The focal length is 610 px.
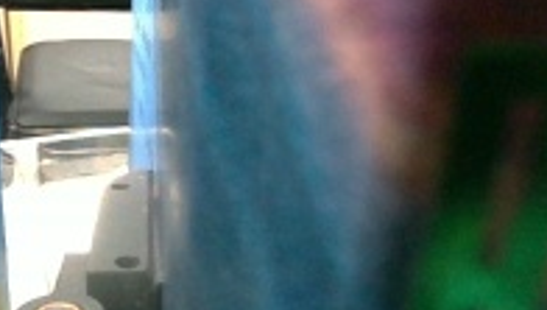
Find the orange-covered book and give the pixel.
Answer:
(450, 210)

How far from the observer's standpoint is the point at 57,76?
1.127 meters

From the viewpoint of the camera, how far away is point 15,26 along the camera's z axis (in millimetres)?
1220

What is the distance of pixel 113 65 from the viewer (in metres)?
1.203

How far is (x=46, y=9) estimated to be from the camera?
35.35 inches

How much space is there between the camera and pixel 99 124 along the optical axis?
1006 mm

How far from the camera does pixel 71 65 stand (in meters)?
1.177
